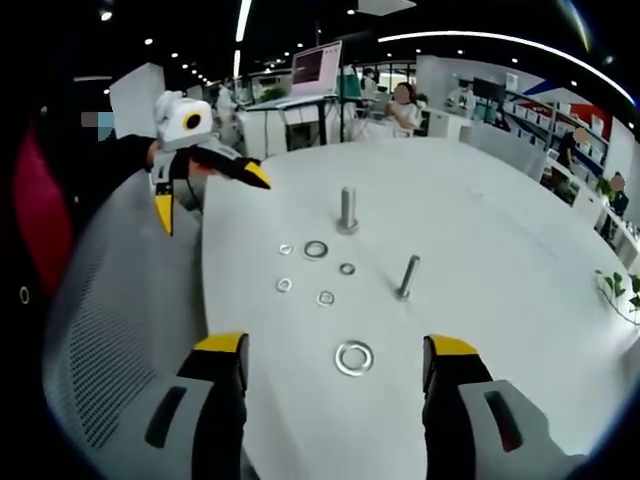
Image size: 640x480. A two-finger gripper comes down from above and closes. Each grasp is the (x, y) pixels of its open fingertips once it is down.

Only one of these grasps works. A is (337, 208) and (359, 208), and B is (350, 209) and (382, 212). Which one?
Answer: A

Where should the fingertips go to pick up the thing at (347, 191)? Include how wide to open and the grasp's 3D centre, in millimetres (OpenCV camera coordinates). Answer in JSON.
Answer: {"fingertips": [[332, 214], [362, 203]], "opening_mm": 52, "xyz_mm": [28, -51, 295]}

